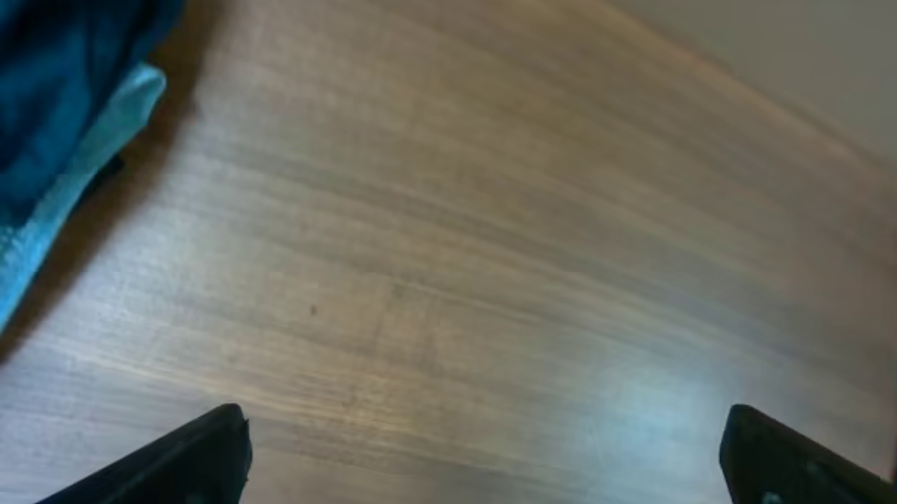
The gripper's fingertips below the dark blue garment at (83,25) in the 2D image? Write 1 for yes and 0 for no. 1
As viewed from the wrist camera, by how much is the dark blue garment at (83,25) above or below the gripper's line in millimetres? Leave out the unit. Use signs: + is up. 68
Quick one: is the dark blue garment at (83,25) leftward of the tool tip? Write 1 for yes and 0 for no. 1
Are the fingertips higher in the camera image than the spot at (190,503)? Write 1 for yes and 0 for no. 1
